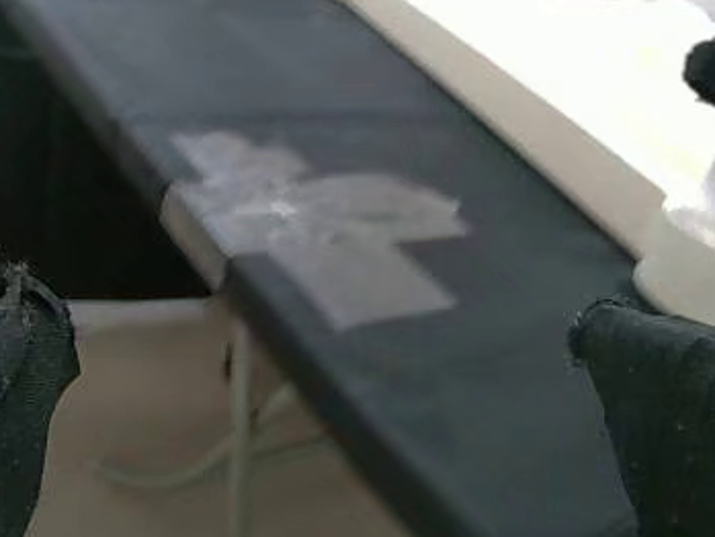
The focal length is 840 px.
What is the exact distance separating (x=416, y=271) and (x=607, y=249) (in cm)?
10.9

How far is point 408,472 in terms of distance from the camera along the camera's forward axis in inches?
8.59

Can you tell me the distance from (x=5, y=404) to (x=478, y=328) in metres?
0.21

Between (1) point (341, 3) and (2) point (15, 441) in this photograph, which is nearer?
(2) point (15, 441)

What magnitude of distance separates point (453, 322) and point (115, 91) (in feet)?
0.66

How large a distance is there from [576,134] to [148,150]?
205 millimetres

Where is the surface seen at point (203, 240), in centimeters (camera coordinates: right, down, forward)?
(-5.5, -1.0, 29.7)

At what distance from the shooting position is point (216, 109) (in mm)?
384

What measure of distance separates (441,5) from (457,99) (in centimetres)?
10.6

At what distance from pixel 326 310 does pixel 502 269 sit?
0.293ft

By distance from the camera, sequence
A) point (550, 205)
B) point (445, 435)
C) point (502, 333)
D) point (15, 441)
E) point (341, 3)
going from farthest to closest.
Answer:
point (341, 3) → point (550, 205) → point (502, 333) → point (445, 435) → point (15, 441)

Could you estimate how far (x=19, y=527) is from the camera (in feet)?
0.28

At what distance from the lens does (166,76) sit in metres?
0.41

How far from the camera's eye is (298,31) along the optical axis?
1.747 feet

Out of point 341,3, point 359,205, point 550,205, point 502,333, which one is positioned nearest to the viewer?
point 502,333

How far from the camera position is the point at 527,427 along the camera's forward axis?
0.24 meters

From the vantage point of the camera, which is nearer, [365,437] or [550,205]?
[365,437]

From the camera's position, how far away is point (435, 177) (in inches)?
15.13

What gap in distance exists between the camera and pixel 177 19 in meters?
0.49

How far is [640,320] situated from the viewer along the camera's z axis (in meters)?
0.10

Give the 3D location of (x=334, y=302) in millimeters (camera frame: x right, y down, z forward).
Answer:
(-8, 11, 272)

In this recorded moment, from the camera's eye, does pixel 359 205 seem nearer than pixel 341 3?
Yes

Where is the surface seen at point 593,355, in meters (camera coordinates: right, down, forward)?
(0.030, 0.011, 0.111)
